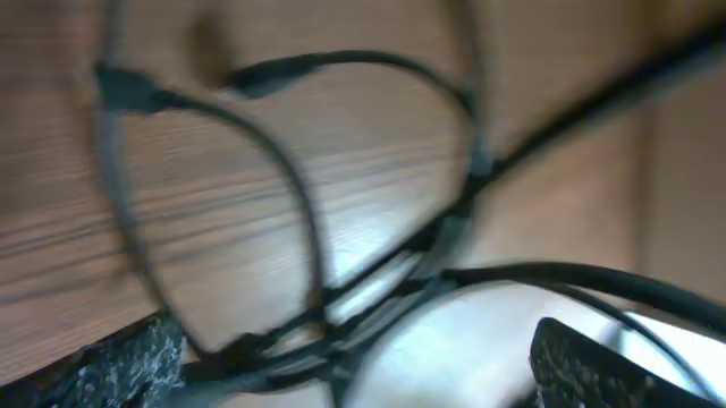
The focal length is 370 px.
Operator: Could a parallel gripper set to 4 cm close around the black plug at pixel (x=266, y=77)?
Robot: Yes
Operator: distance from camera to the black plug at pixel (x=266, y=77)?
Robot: 20.2 cm or so.
